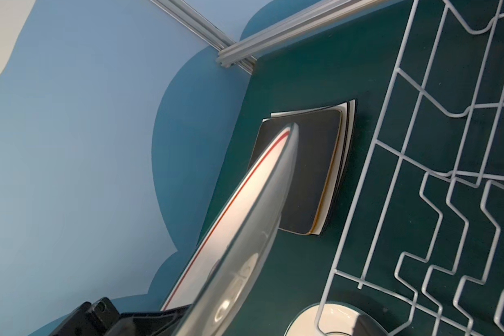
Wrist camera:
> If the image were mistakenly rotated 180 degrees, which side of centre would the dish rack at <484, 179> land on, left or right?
Left.
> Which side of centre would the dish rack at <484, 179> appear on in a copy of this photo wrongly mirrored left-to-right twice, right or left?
Right.
